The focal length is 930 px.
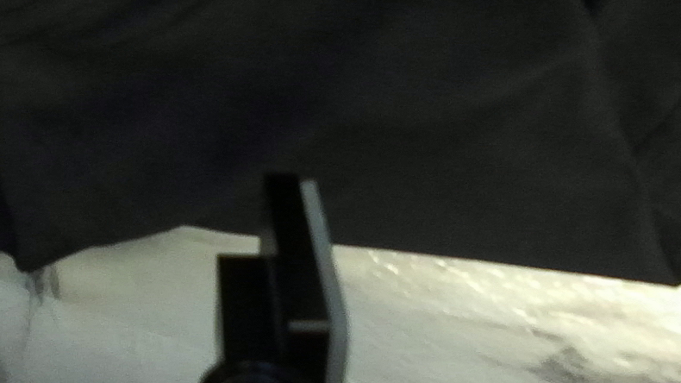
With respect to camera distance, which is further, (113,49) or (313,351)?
(113,49)

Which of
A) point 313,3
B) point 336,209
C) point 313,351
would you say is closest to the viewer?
point 313,351

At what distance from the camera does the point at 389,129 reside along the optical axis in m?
0.27

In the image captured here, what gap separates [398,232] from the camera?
0.955 ft

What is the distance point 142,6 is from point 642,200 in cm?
15.2

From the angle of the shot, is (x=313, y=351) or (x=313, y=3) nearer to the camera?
(x=313, y=351)

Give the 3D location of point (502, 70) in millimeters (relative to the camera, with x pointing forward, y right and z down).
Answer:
(254, 41, -31)

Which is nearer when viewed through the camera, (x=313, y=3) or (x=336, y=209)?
(x=313, y=3)

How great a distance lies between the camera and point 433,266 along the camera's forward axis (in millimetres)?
313

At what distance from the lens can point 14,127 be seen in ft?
0.93

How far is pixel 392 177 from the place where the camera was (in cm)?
28.1

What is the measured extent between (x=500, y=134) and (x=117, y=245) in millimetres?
141

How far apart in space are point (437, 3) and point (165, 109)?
0.280 ft

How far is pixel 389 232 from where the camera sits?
0.29m

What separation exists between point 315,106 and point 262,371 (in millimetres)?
173

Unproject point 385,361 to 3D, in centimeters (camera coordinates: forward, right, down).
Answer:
(33.9, 1.6, 6.1)

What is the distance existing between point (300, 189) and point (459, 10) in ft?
0.41

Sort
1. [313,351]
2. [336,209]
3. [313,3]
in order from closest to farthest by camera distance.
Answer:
[313,351] → [313,3] → [336,209]

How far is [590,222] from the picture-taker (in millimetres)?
284

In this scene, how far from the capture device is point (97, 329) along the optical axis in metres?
0.35

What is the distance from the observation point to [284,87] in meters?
0.27

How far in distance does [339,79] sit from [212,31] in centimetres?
3.9

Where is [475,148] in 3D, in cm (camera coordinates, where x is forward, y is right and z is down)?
(27.2, 3.7, -1.2)
